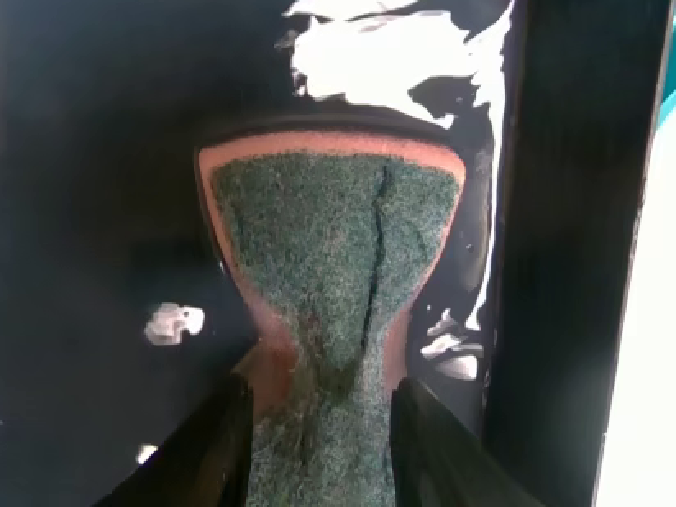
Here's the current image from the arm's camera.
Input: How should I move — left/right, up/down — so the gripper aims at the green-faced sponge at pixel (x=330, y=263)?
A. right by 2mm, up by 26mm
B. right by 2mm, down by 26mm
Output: A.
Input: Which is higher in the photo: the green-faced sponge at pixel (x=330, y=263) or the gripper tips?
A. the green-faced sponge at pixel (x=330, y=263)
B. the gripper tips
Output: A.
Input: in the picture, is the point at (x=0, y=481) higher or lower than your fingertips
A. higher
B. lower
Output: B.
